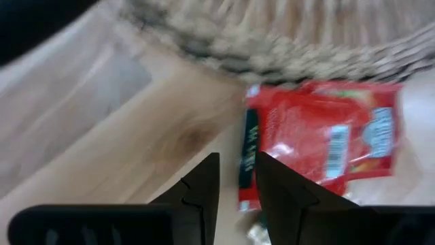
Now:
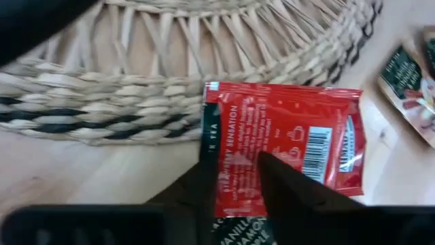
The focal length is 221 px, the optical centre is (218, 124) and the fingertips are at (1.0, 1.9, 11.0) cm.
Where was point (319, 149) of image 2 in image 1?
[340, 143]
